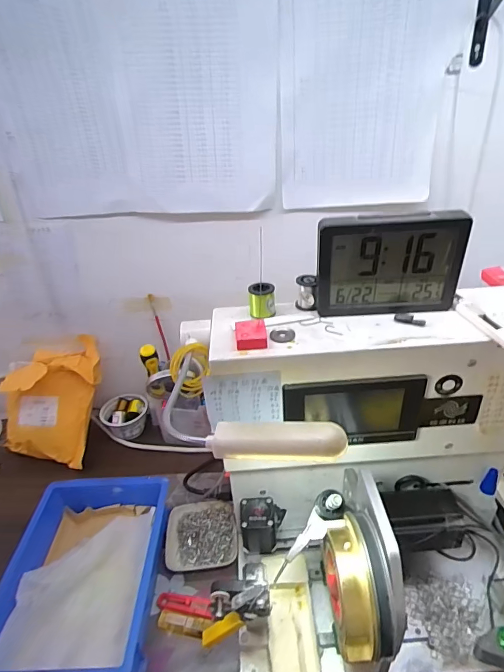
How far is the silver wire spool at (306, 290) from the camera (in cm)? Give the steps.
Edge pixels: (306, 274), (306, 311)
Physical size ≈ 3.9 cm
Size in the image = 311 − 274 = 37 px
Focal length ≈ 420 px
Depth = focal length × physical size ÷ size in the image = 420 × 3.9 ÷ 37 = 44.3 cm
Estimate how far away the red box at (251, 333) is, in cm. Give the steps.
Edge pixels: (234, 335), (267, 335)
Physical size ≈ 3.1 cm
Size in the image = 267 − 234 = 33 px
Depth = focal length × physical size ÷ size in the image = 420 × 3.1 ÷ 33 = 39.5 cm
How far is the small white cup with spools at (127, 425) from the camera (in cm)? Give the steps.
Edge pixels: (98, 417), (147, 417)
Physical size ≈ 9.0 cm
Size in the image = 147 − 98 = 49 px
Depth = focal length × physical size ÷ size in the image = 420 × 9.0 ÷ 49 = 77.1 cm
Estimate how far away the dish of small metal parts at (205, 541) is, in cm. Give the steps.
Edge pixels: (165, 537), (237, 537)
Physical size ≈ 10.3 cm
Size in the image = 237 − 165 = 72 px
Depth = focal length × physical size ÷ size in the image = 420 × 10.3 ÷ 72 = 60.1 cm
